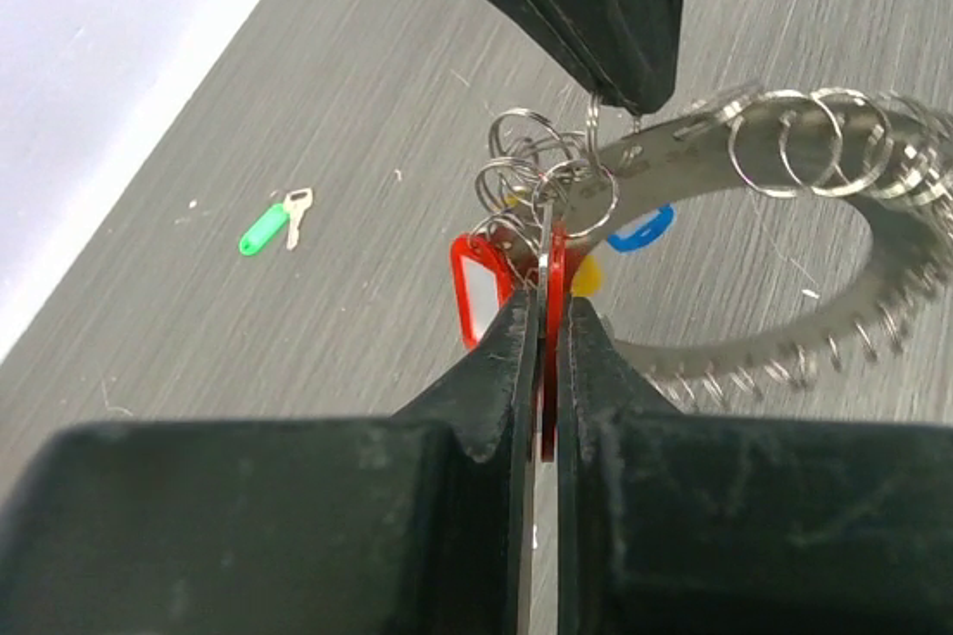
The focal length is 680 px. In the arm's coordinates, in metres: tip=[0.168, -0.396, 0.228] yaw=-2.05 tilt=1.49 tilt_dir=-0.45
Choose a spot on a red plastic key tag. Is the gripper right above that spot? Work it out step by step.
Red plastic key tag: pixel (480, 278)
Going straight down, the gripper lands at: (715, 507)
Error right in the picture ≈ -0.022 m
Error up in the picture ≈ 0.018 m
Picture right, in the arm's axes = (cos(yaw), sin(yaw)) = (cos(-2.05), sin(-2.05)) = (-0.461, -0.887)
Picture up, in the arm's axes = (-sin(yaw), cos(yaw)) = (0.887, -0.461)
Move = error right * picture right + error up * picture up = -0.022 * (-0.461, -0.887) + 0.018 * (0.887, -0.461) = (0.026, 0.011) m
Target = tip + move = (0.168, -0.396) + (0.026, 0.011) = (0.194, -0.385) m
Distance to move = sqrt(0.026^2 + 0.011^2) = 0.028 m
Lined up (within 0.02 m)? 0.028 >= 0.02, so no
